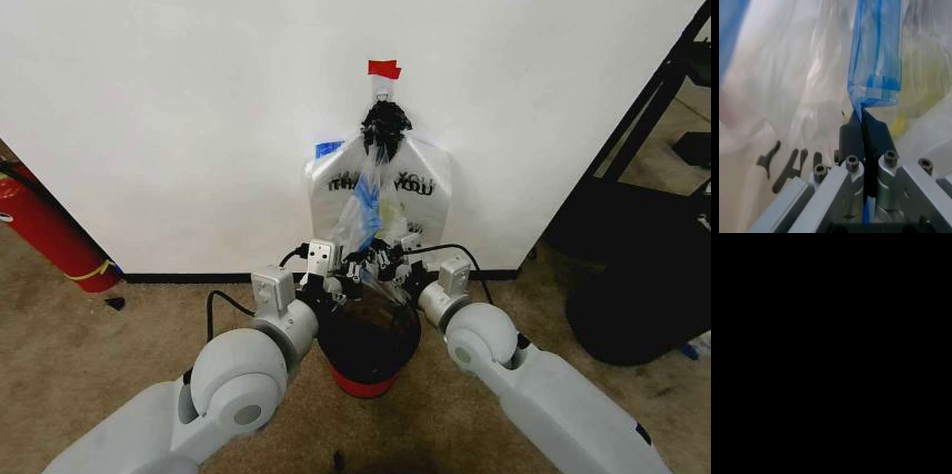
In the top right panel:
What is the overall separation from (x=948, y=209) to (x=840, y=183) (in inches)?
1.65

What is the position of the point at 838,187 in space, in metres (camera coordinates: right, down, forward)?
(0.001, 0.023, 0.069)

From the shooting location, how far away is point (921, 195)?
0.063 m

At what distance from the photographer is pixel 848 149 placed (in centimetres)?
9.7

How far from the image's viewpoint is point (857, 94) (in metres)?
0.127

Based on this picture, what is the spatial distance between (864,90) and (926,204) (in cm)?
7.6

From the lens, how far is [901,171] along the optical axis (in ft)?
0.251

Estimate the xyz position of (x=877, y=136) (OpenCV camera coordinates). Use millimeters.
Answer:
(27, 10, 102)

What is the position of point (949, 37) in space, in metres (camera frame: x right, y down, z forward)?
(0.133, -0.069, 0.176)

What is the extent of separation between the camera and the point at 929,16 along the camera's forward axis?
0.179 meters

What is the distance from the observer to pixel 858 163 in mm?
84

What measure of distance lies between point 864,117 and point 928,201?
6.7 centimetres

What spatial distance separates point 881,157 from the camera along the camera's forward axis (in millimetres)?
89

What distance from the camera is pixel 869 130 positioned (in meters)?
0.107

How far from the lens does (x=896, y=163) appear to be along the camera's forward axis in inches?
3.40
